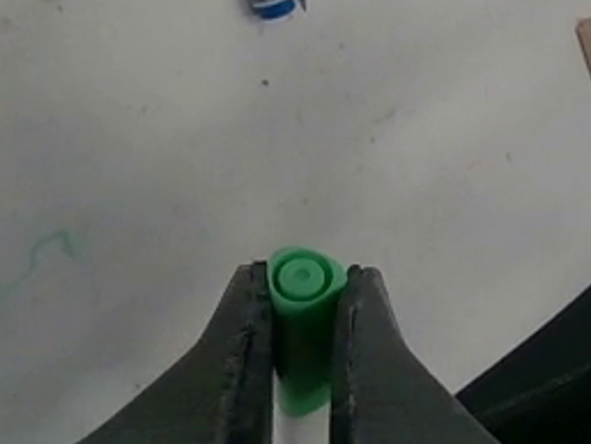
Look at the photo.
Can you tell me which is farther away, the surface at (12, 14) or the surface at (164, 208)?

the surface at (164, 208)

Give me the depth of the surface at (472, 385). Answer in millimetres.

188 mm

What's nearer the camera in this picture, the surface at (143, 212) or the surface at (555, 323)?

the surface at (555, 323)

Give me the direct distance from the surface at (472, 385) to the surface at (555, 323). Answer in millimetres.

22 mm

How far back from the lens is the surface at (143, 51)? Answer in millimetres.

274 mm

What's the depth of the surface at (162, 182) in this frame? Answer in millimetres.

285 mm

